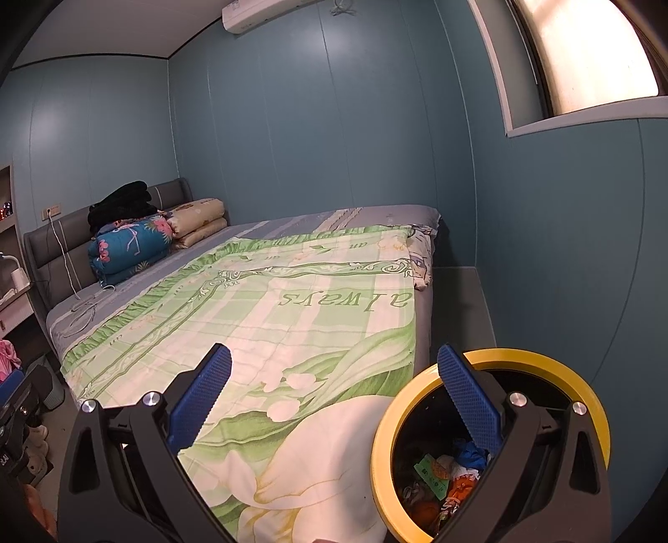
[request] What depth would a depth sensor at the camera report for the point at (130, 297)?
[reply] Approximately 0.953 m.
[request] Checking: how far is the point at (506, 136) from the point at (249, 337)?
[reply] Looks like 1.019 m.
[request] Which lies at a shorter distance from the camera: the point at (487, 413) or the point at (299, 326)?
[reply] The nearer one is the point at (487, 413).
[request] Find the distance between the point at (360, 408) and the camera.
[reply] Roughly 0.324 m from the viewpoint.
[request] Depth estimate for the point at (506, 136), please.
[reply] Looks like 0.664 m.
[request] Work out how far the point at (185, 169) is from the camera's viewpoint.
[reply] Looks like 2.214 m.
